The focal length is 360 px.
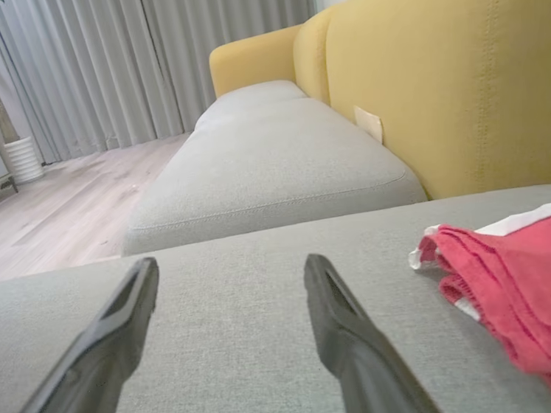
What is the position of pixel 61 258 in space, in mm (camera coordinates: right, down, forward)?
(-887, 212, 1395)

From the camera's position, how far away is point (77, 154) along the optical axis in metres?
3.819

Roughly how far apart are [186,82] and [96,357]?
12.828 ft

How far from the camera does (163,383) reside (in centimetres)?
22.6

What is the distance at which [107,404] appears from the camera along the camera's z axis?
6.5 cm

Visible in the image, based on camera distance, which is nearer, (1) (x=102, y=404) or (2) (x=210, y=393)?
(1) (x=102, y=404)

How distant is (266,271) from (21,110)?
426.9cm

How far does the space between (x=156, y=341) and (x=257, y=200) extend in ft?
1.293

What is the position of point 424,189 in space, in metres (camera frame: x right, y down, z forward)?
(0.262, -0.028, 0.691)

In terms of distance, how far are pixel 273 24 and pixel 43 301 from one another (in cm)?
367.1

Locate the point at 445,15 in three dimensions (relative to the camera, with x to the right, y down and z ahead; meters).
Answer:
(0.237, -0.269, 0.564)

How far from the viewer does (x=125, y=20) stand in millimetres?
3419

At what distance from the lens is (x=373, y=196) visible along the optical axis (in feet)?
2.063

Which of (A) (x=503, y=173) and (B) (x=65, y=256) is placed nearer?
(A) (x=503, y=173)

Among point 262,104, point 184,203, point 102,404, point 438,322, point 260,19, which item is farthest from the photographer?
point 260,19

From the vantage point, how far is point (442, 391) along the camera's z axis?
0.665 feet

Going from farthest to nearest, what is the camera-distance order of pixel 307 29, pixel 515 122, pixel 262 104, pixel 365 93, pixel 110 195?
1. pixel 110 195
2. pixel 307 29
3. pixel 262 104
4. pixel 365 93
5. pixel 515 122

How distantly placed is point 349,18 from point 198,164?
0.665 m

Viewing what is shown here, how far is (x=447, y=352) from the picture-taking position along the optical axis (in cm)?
22.6

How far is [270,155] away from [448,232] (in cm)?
55.9

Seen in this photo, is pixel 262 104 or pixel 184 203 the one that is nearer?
pixel 184 203

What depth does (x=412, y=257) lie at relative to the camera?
0.305 meters

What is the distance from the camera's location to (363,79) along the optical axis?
103.0 centimetres
